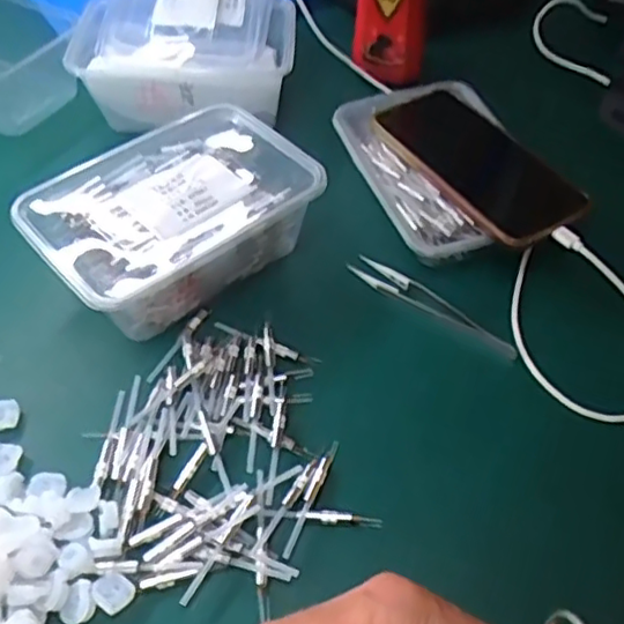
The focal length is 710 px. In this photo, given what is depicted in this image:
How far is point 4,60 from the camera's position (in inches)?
26.72

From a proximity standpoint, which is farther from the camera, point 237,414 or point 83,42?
point 83,42

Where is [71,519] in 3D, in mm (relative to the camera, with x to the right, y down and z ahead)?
(-121, 105, 370)

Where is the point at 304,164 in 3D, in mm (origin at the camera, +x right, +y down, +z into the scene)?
(-5, -98, 474)

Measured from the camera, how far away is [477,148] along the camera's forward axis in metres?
0.549

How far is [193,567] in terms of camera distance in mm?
357

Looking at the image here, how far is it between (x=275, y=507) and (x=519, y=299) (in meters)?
0.214

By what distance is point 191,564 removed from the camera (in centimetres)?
35.7

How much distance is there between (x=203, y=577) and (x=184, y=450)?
0.245 ft

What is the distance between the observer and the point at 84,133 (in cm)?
64.6

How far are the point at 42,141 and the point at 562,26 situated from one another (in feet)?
1.645

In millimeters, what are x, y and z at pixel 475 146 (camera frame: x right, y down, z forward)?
(128, -130, 550)

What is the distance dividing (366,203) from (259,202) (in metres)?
0.089

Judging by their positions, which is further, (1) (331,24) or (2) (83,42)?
(1) (331,24)

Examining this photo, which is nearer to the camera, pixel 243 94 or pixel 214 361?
pixel 214 361

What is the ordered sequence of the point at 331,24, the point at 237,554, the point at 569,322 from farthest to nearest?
the point at 331,24, the point at 569,322, the point at 237,554

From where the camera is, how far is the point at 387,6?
1.930 feet

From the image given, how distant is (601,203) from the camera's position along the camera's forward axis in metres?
0.612

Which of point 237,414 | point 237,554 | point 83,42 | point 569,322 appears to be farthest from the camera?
point 83,42

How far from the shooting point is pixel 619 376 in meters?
0.443

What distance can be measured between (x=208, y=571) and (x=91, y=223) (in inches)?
8.58

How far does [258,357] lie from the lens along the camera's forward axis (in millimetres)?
436

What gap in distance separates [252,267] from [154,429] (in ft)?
0.418
